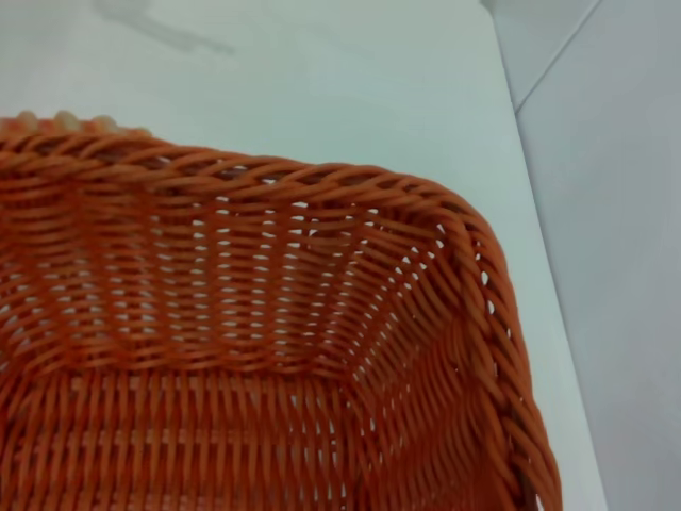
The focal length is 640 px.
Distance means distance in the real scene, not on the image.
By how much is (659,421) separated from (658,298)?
0.060m

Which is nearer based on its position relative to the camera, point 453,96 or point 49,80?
point 49,80

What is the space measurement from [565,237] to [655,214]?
7.4cm

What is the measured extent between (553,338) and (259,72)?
0.837 ft

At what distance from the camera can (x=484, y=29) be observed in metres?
0.580

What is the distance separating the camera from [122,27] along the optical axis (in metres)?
0.409

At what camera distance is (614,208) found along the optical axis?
1.216 feet

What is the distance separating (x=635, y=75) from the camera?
378mm

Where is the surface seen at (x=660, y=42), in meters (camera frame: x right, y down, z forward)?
(0.174, -0.120, 0.363)

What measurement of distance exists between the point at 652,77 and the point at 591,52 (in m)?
0.072

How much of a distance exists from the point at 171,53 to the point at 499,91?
0.263 metres

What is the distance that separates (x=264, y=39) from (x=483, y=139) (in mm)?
176

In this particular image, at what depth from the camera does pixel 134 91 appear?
1.251ft

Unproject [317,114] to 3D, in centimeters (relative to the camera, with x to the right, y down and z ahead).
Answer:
(-2.0, -9.5, 43.1)

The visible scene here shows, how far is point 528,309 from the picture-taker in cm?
40.1

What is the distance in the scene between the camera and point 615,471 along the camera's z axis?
326 millimetres

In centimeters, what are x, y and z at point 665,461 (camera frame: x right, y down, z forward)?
(14.6, 9.4, 29.9)

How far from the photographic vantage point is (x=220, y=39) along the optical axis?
43.8 cm

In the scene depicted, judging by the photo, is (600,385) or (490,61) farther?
(490,61)

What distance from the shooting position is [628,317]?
340 mm
